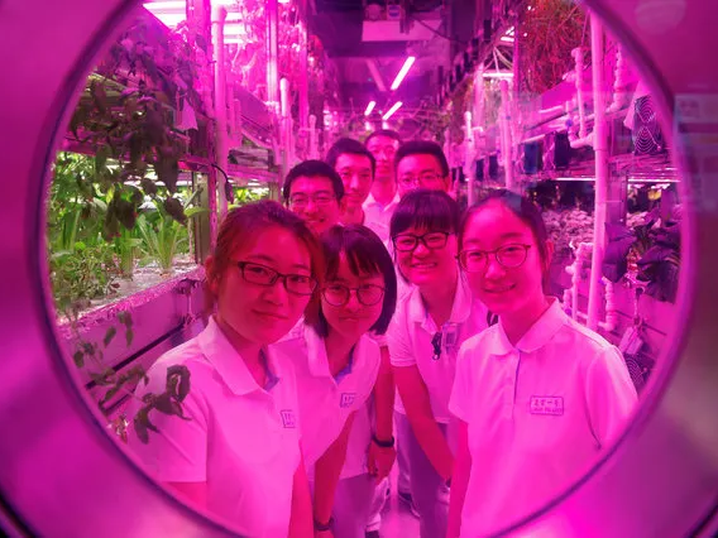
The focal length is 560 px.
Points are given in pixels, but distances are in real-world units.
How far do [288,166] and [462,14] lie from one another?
5.69 feet

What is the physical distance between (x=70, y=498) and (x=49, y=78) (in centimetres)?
49

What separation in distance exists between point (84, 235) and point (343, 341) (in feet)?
2.28

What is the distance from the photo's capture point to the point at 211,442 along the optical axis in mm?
1033

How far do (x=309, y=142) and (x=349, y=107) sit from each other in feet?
7.47

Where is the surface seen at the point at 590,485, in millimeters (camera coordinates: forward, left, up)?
(686, -287, -268)

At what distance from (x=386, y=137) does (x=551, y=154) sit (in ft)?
5.47

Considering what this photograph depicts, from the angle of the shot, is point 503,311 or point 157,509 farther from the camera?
point 503,311

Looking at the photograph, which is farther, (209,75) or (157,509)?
(209,75)

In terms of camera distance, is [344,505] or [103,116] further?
[344,505]

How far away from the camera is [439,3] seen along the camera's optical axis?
172 inches

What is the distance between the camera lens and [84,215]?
1.30 m

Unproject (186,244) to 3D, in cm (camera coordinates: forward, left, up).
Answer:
(196, 60, 9)

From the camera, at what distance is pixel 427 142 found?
2.77 meters

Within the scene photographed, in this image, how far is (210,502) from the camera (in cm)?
95

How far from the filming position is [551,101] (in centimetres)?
239

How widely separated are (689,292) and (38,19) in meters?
0.78

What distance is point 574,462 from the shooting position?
37.6 inches

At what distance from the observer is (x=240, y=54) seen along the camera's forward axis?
3.21 metres

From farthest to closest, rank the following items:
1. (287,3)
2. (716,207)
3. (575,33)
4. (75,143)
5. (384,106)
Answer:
(384,106), (287,3), (575,33), (75,143), (716,207)

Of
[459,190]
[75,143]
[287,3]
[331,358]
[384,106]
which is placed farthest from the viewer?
[384,106]

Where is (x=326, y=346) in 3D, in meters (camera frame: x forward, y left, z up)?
(1.44, 0.08, -0.20)

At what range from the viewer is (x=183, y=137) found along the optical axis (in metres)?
1.64
